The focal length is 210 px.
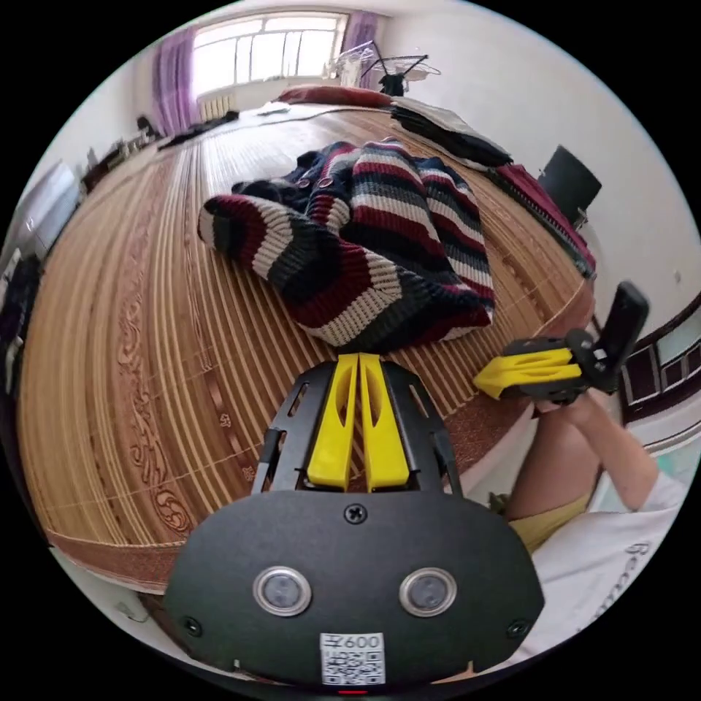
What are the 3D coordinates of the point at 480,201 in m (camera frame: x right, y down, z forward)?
(0.318, -0.384, 0.365)

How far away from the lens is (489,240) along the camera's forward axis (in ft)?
1.09

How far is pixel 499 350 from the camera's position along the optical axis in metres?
0.25

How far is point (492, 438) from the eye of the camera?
8.36 inches

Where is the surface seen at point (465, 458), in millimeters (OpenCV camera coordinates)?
(131, 119, 202)

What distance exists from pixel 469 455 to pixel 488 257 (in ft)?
1.14

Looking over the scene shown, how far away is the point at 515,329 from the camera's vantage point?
0.27 meters

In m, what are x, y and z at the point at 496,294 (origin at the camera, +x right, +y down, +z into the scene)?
(0.237, -0.102, 0.282)

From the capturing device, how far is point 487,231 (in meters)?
0.34

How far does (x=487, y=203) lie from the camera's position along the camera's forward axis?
1.211 ft

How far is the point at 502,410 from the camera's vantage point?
224 millimetres

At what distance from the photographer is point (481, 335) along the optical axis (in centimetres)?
24.9

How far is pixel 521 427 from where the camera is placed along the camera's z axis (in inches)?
9.01

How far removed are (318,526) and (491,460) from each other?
0.856 feet
